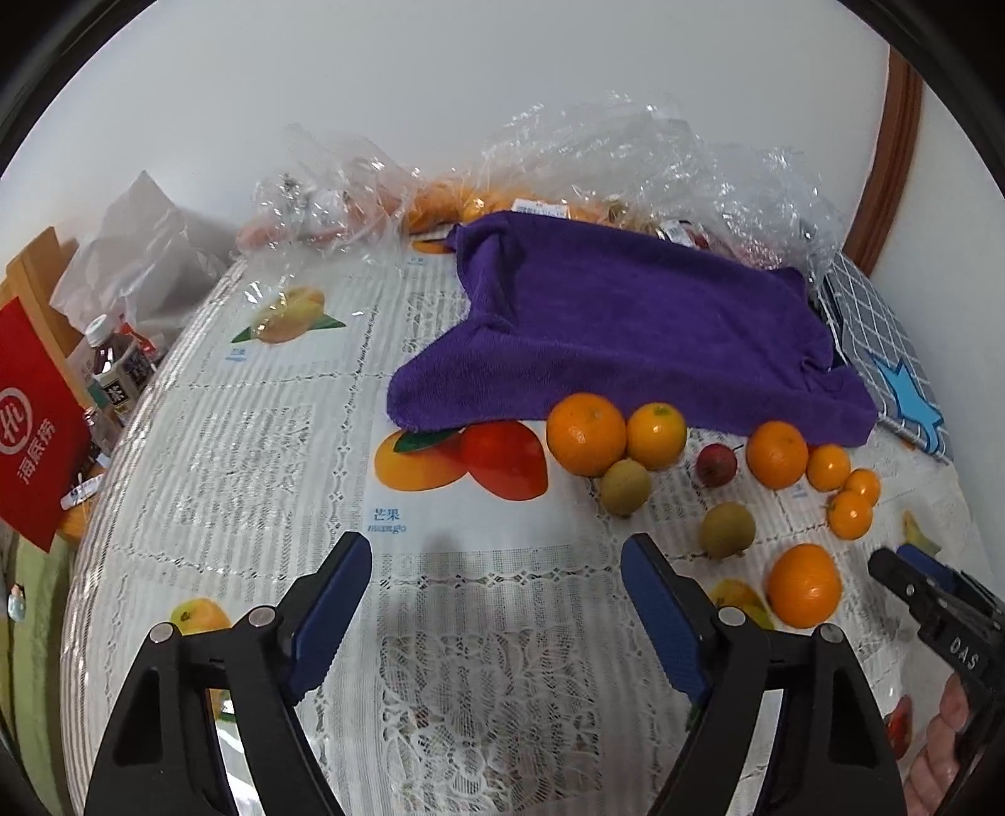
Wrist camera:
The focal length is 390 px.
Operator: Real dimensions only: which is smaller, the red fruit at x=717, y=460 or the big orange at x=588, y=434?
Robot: red fruit
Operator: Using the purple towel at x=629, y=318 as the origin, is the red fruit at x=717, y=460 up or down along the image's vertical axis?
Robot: down
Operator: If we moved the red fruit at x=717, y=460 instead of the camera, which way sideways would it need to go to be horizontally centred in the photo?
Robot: left
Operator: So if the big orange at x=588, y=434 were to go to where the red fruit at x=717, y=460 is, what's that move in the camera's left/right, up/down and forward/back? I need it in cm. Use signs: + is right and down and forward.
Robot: (7.5, 1.4, 0.8)
